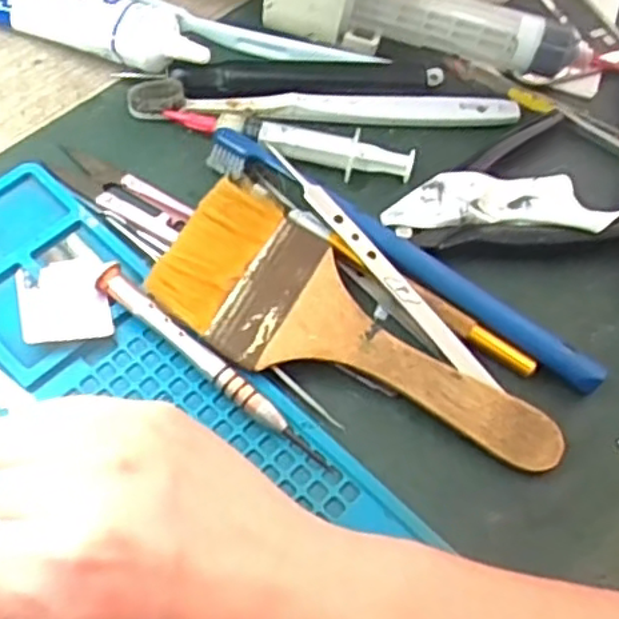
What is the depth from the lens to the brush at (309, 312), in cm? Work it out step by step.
Edges: (198, 204), (549, 471)
Physical span across the view ≈ 17.0 cm
Span in pixels = √((549 − 198)² + (471 − 204)²) = 441 px
Focal length ≈ 750 px
Distance from the camera = focal length × physical span / span in pixels = 750 × 17.0 / 441 = 28.9 cm
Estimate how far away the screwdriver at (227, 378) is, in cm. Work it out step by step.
Edges: (104, 270), (326, 468)
Physical span across the view ≈ 11.3 cm
Span in pixels = √((326 − 104)² + (468 − 270)²) = 297 px
Distance from the camera = focal length × physical span / span in pixels = 750 × 11.3 / 297 = 28.5 cm
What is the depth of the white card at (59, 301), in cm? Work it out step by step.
Edges: (17, 301), (108, 301)
Physical span across the view ≈ 3.6 cm
Span in pixels = 108 − 17 = 91 px
Distance from the camera = focal length × physical span / span in pixels = 750 × 3.6 / 91 = 29.7 cm
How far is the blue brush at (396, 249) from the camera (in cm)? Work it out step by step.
Edges: (212, 141), (604, 379)
Physical span across the view ≈ 18.9 cm
Span in pixels = √((604 − 212)² + (379 − 141)²) = 459 px
Distance from the camera = focal length × physical span / span in pixels = 750 × 18.9 / 459 = 30.9 cm
